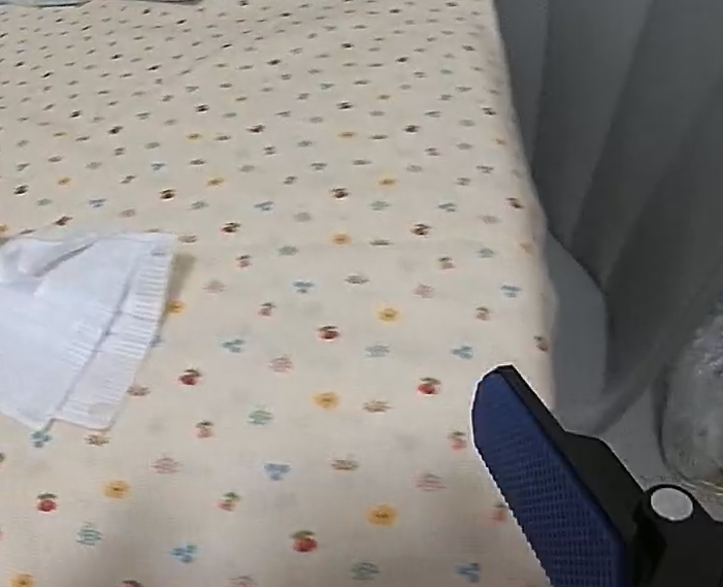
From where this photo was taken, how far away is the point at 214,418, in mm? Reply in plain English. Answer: I'd estimate 225 mm.
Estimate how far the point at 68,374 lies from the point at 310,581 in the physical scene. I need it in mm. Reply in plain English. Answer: ~126 mm
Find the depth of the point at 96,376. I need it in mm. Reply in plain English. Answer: 235 mm from the camera.
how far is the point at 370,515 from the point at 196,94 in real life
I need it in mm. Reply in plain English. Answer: roughly 296 mm
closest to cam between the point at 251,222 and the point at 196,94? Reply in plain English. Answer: The nearer one is the point at 251,222.
